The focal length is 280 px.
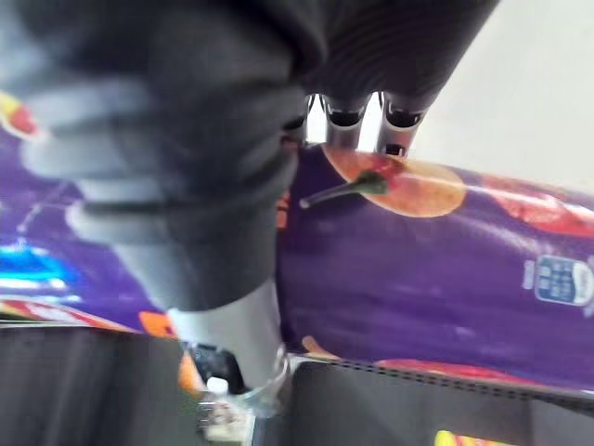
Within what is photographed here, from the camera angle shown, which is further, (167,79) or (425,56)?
(425,56)

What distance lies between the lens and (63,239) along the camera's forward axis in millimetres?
81

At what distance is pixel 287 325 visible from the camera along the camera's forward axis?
0.300 feet

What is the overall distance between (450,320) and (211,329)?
0.071 m

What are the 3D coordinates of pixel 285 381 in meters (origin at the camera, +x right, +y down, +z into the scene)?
(-0.001, 0.048, 0.091)

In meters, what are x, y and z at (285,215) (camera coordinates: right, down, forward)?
(-0.001, -0.006, 0.089)

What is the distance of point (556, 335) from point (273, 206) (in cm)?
9.5

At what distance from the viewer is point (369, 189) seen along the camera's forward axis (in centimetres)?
9.0

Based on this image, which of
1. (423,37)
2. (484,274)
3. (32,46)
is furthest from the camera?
(484,274)

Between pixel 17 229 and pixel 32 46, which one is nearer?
pixel 32 46

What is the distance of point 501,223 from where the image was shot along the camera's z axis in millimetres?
87

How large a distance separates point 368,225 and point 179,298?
0.058 metres

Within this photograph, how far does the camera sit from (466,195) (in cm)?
9.0

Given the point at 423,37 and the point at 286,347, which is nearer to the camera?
the point at 423,37

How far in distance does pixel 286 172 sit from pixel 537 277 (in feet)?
0.272

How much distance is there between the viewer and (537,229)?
0.087 metres

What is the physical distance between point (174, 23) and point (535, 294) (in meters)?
0.110

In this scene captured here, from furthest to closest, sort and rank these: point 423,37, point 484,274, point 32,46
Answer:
1. point 484,274
2. point 423,37
3. point 32,46

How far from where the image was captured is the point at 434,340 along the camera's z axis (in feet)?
0.289

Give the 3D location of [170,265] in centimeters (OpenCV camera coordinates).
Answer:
(-2.6, 0.7, 6.2)

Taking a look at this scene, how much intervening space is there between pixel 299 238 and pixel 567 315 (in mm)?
83

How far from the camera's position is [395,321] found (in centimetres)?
8.7

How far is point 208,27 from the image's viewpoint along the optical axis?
0.128ft
